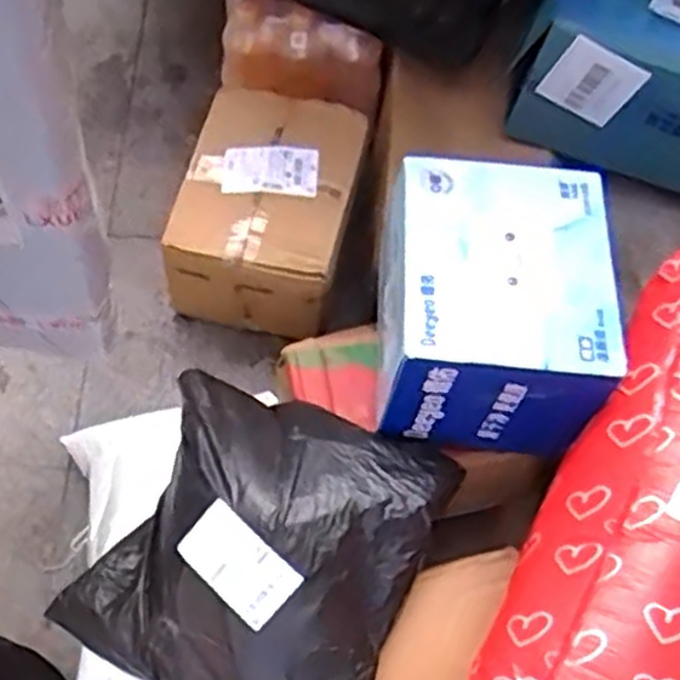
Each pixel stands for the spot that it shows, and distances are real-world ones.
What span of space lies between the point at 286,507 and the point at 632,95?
629 millimetres

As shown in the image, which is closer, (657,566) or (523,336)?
(657,566)

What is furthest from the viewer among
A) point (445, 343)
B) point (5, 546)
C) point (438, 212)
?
point (5, 546)

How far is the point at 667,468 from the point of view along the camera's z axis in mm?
831

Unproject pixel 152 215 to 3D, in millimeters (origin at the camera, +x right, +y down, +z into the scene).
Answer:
(-298, -193, 1356)

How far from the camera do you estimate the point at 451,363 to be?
866 millimetres

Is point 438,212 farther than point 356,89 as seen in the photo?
No

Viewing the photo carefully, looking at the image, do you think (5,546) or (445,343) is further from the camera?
(5,546)

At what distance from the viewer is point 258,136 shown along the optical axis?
3.965ft

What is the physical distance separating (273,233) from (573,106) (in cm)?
39.5

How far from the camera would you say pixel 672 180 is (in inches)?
46.59

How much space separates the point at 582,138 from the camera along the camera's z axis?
1180 mm

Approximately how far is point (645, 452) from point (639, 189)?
0.443 metres

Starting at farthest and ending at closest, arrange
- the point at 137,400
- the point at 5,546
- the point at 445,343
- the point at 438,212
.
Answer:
the point at 137,400 → the point at 5,546 → the point at 438,212 → the point at 445,343

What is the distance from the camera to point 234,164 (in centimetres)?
117.3

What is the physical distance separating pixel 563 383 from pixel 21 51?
59.1 centimetres

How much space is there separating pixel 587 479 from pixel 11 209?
1.936ft

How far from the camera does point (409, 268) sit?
92.9cm

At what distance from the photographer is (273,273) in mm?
1114

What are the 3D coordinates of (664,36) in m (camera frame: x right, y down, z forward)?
(0.361, -0.337, 1.079)

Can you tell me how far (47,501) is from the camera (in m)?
1.112

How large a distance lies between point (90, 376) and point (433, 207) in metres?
0.540

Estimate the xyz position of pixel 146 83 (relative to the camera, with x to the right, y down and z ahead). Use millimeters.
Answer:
(-334, -431, 1490)
